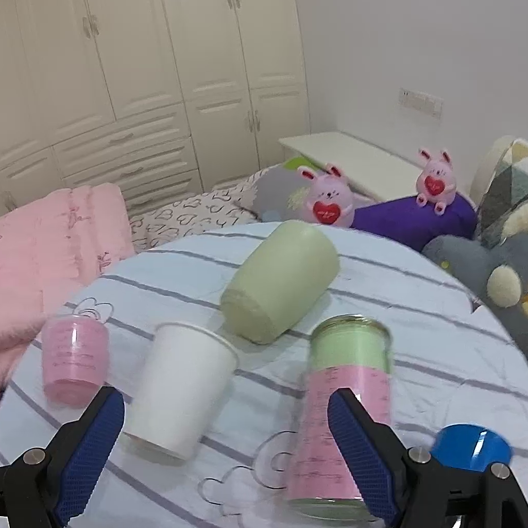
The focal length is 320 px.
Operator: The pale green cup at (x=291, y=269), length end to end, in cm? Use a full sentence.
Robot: Judging from the image, the pale green cup at (x=291, y=269) is about 12.3 centimetres long.
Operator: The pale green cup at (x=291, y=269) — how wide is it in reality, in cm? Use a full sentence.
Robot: From the image, the width of the pale green cup at (x=291, y=269) is estimated at 7.1 centimetres.
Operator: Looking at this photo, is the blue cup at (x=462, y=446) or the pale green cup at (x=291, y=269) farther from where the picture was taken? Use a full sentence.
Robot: Of the blue cup at (x=462, y=446) and the pale green cup at (x=291, y=269), the one sitting further away is the pale green cup.
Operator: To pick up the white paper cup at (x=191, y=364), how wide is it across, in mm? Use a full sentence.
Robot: A gripper closing on the white paper cup at (x=191, y=364) needs an opening of about 58 millimetres.
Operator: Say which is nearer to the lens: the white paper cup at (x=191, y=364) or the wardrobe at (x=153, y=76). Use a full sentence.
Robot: Depth-wise, of the white paper cup at (x=191, y=364) and the wardrobe at (x=153, y=76), the nearer is the white paper cup.
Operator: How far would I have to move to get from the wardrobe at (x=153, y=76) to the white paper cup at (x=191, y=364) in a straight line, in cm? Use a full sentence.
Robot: The actual distance between the wardrobe at (x=153, y=76) and the white paper cup at (x=191, y=364) is close to 177.0 centimetres.
